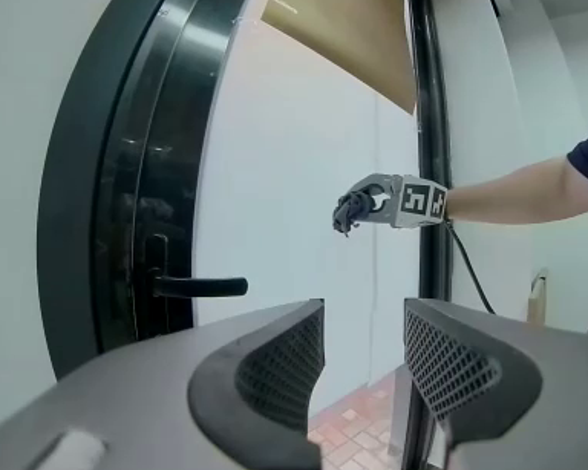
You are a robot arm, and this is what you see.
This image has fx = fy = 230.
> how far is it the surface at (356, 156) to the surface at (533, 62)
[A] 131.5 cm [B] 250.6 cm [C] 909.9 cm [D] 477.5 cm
A
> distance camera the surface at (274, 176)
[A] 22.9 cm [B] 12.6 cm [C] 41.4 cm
C
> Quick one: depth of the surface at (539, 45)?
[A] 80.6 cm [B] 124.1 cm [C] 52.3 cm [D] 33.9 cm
C
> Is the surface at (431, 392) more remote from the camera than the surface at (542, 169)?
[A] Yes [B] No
B
